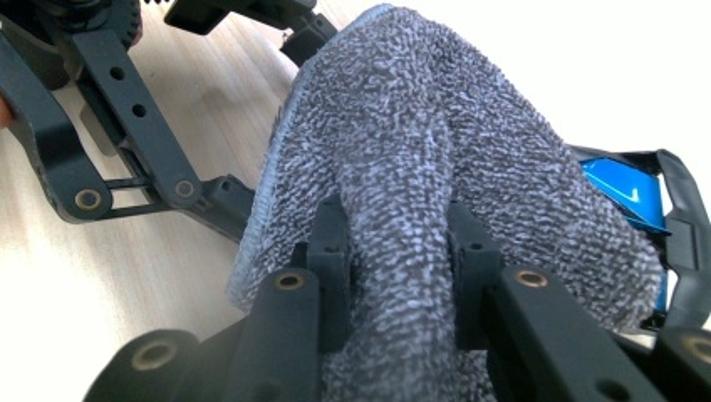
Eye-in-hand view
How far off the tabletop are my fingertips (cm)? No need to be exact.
I'd estimate 3 cm.
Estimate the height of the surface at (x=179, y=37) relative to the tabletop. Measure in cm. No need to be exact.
It's 0 cm up.
